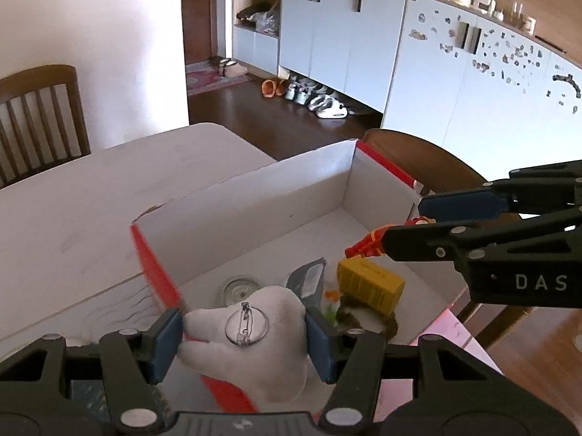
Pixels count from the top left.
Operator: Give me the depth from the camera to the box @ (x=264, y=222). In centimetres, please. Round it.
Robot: 40 cm
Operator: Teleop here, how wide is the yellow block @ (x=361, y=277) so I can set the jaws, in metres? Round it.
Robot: 0.04 m
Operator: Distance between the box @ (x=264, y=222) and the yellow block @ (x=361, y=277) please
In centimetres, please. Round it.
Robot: 13 cm
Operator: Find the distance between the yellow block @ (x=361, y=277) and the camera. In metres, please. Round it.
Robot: 0.34 m
